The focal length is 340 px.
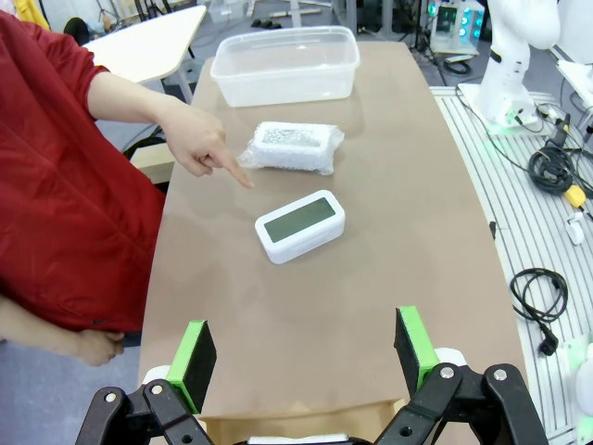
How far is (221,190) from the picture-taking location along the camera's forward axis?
2.049 feet

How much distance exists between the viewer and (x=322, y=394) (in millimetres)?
425

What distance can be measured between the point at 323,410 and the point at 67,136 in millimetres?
603

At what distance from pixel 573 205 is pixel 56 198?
115.0 centimetres

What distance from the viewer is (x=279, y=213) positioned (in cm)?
53.2

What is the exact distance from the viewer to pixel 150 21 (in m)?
1.19

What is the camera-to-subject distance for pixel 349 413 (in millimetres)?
409

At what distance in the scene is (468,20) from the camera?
2191mm

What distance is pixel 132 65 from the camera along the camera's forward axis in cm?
96.9

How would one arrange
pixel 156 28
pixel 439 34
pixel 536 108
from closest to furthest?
pixel 536 108 → pixel 156 28 → pixel 439 34

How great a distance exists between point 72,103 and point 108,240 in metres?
0.26

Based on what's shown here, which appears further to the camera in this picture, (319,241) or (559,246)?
(559,246)

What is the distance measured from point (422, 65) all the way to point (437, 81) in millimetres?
228

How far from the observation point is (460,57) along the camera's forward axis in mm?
2297

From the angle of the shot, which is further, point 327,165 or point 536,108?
point 536,108

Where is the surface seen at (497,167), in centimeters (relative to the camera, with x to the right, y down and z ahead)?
(51.7, -15.8, 76.7)

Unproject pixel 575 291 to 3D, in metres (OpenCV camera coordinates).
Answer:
(0.629, 0.145, 0.571)

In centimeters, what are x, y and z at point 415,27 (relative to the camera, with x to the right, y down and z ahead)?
(94.0, -162.1, 227.6)

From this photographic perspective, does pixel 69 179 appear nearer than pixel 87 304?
Yes

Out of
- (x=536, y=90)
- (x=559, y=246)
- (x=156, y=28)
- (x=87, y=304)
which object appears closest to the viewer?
(x=87, y=304)

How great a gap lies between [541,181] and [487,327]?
1.650ft

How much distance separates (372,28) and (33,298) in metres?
2.92

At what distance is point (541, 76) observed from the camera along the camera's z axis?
2027 mm
